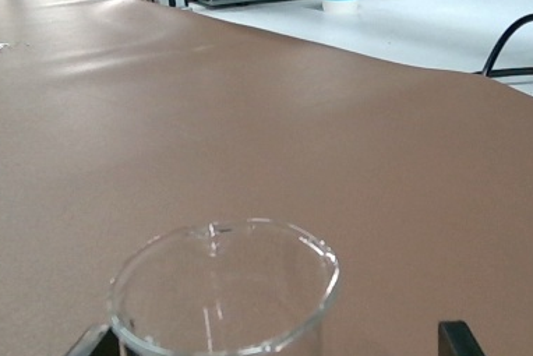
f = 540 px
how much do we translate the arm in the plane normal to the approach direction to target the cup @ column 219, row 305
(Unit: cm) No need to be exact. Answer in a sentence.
It needs 2 cm to the left and 0 cm up.
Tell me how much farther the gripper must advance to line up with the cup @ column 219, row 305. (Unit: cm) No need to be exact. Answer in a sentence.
That'd be 1 cm.
